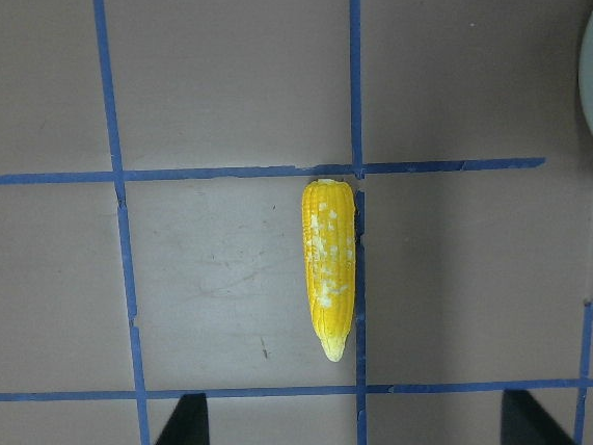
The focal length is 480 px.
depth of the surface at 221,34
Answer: 0.455 meters.
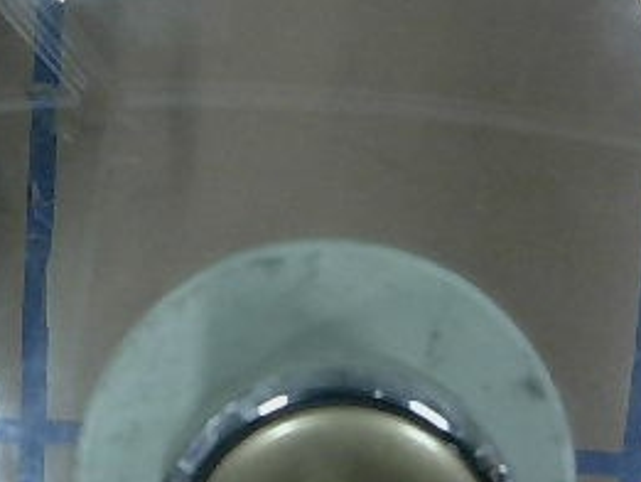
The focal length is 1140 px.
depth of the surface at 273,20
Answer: 0.421 meters.
